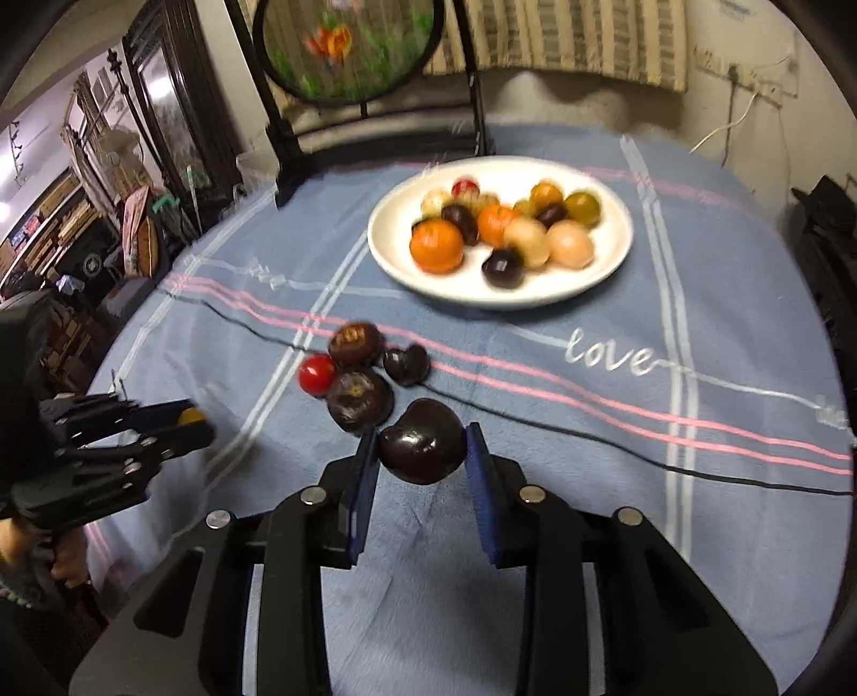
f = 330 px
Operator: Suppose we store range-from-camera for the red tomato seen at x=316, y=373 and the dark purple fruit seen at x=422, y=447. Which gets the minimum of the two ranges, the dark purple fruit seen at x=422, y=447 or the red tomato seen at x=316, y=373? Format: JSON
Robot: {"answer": "the dark purple fruit"}
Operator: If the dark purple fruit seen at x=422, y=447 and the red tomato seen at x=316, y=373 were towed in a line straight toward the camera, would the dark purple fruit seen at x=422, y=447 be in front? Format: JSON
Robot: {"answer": "yes"}
